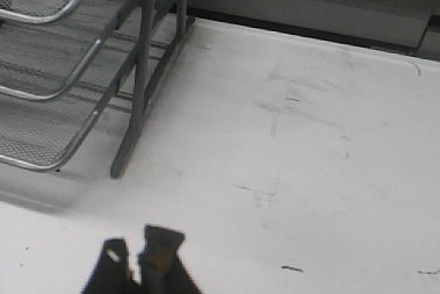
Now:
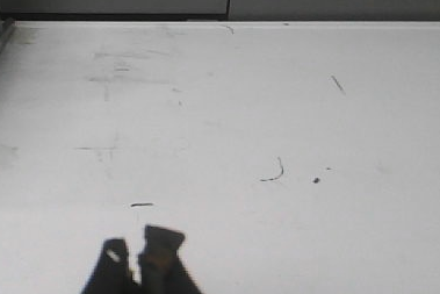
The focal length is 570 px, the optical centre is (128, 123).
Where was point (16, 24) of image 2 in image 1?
[196, 23]
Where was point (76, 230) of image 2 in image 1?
[226, 280]
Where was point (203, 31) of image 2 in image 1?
[387, 66]
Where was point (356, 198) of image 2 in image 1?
out of view
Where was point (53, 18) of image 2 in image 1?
[233, 20]
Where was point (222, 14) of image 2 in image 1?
[412, 48]
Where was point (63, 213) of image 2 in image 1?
[217, 257]
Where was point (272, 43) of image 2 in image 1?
out of view
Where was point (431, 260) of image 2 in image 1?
out of view
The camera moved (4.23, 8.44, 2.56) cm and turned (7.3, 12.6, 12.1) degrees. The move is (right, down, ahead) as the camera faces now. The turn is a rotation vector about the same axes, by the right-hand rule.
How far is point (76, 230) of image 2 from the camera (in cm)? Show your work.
Same point in image 1: (226, 280)
Lens distortion: small
With the camera's turn undone = (226, 280) rotated by (-7.3, -12.6, -12.1) degrees = (141, 345)
Disparity in y = 345 - 230 = 115 px
Pixels from centre = 345 - 123 = 222 px
Depth = (focal length * move down - pixels from centre * move ahead) / disparity = (570 * 8.44 - 222 * 2.56) / 115 = (4810.8 - 568.32) / 115 = 4242.48 / 115 = 36.9 cm
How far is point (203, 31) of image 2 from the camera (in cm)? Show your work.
Same point in image 1: (387, 66)
Lens distortion: small
With the camera's turn undone = (387, 66) rotated by (-7.3, -12.6, -12.1) degrees = (238, 104)
Disparity in y = 104 - 31 = 73 px
Pixels from centre = 104 - 123 = -19 px
Depth = (focal length * move down - pixels from centre * move ahead) / disparity = (570 * 8.44 - (-19) * 2.56) / 73 = (4810.8 - (-48.64)) / 73 = 4859.44 / 73 = 66.6 cm
